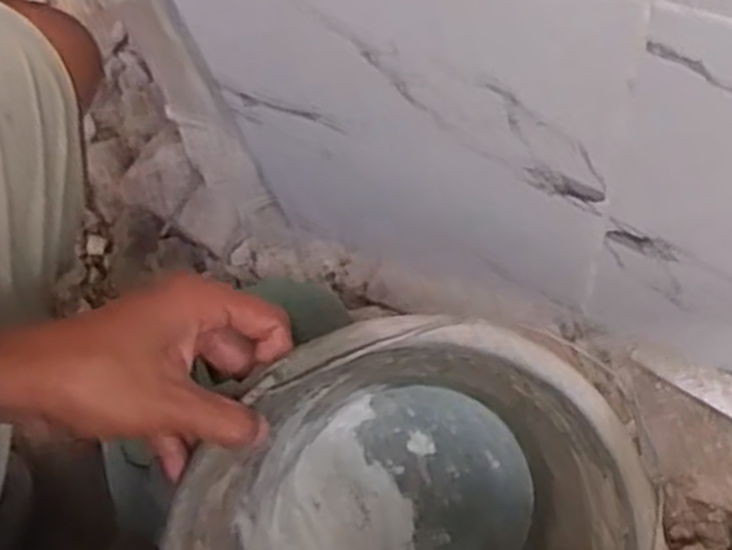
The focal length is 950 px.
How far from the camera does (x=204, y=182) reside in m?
0.780

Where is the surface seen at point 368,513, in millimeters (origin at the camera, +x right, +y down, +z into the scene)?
(4, 161, 648)

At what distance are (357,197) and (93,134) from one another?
34.2cm

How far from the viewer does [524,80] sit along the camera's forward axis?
46.5 centimetres

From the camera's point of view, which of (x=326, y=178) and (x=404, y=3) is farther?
(x=326, y=178)

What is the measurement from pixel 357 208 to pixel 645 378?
264mm

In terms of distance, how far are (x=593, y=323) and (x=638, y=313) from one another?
64mm

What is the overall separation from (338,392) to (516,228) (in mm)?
166

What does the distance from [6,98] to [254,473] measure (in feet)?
0.855

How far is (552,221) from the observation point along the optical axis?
0.593 metres

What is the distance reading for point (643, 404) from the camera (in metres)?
0.732

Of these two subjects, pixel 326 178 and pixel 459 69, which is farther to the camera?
pixel 326 178

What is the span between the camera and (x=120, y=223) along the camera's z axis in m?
0.887

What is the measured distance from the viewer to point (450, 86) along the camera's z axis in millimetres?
493

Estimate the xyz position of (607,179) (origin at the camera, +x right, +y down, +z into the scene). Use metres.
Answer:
(0.135, -0.053, 0.514)

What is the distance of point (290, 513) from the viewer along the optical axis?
0.634 m

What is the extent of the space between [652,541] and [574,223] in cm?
20.0

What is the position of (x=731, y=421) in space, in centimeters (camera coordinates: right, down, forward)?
(28.4, 11.4, 70.4)

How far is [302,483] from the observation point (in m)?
0.645

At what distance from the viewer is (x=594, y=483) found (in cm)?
54.2
